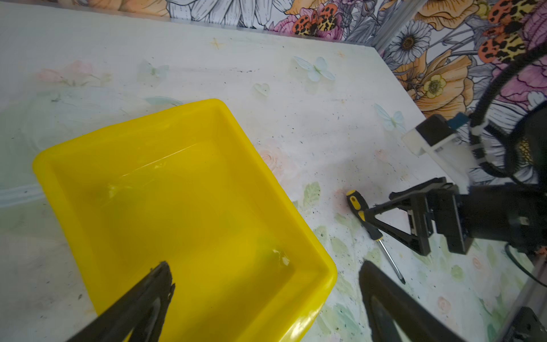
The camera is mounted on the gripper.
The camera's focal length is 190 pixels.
Depth check: is the spot at pixel column 216, row 293 in front of the spot at pixel column 116, row 113 from the camera's point of view? Format: JSON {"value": true}
Check: the spot at pixel column 167, row 240 nearer than 5.7 inches to camera? Format: JSON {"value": false}
depth from camera for the spot at pixel column 87, row 77
Measure in inches. Format: JSON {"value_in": 10.9}
From the camera's viewpoint, is the spot at pixel column 439, row 56 closer in than the spot at pixel column 239, row 209? Format: JSON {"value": false}
What depth would a depth sensor at the camera report for the spot at pixel column 148, row 38, in inches? Format: JSON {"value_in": 13.7}
How far is the spot at pixel column 216, row 293 to the spot at pixel column 87, row 77, in inches? Format: JSON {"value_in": 13.0}
Say how far the spot at pixel column 148, row 38 is from the spot at pixel column 439, row 56. Measure in inches. Format: JSON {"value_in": 30.6}
